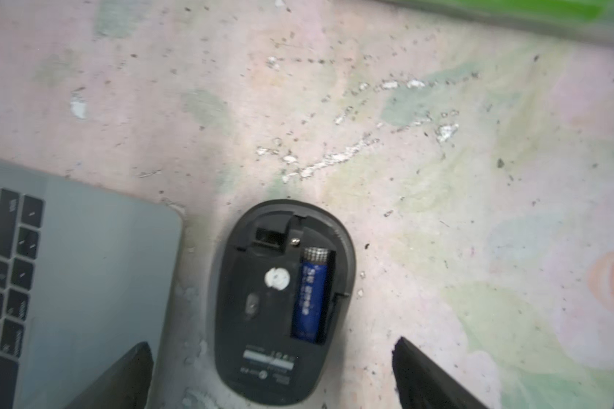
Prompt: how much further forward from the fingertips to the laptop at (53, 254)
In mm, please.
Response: The remaining forward travel before the fingers are even with the laptop at (53, 254) is 61 millimetres.

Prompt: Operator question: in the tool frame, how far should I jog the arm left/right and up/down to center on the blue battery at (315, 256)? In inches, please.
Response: The sideways and vertical offset from the gripper's axis to the blue battery at (315, 256) is 0.7 inches to the right and 0.8 inches up.

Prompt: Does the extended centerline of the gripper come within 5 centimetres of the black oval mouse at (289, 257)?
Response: yes

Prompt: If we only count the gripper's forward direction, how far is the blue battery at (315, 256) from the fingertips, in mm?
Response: The approach-axis offset between the TCP and the blue battery at (315, 256) is 24 millimetres.

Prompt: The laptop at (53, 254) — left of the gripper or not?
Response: yes

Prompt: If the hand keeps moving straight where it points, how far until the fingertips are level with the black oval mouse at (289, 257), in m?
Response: To be level with the black oval mouse at (289, 257), the gripper must still advance 0.023 metres.

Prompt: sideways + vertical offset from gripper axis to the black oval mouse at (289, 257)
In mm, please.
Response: Aligning the claw with the black oval mouse at (289, 257) in the gripper's own frame takes 7 millimetres to the right and 21 millimetres up.

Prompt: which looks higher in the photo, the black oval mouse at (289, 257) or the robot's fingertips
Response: In the photo, the black oval mouse at (289, 257) appears higher than the robot's fingertips.

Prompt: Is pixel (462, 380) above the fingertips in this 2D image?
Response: No.

